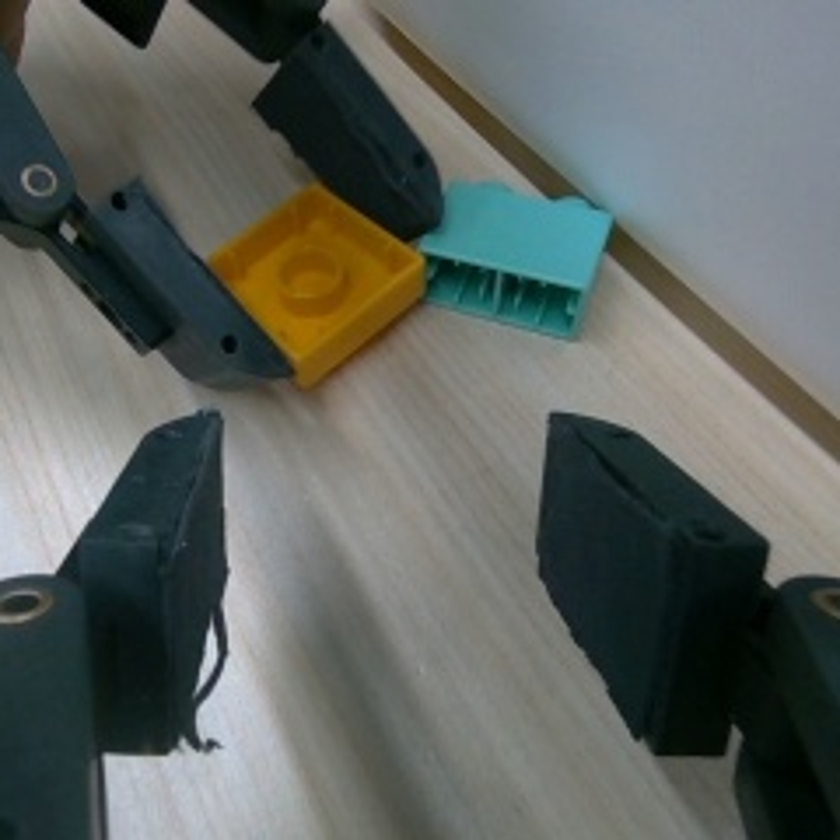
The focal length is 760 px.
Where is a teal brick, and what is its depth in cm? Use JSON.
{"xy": [512, 257], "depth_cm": 13.6}
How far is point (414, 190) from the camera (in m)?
0.139
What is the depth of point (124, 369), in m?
0.154
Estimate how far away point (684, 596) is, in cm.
6.5
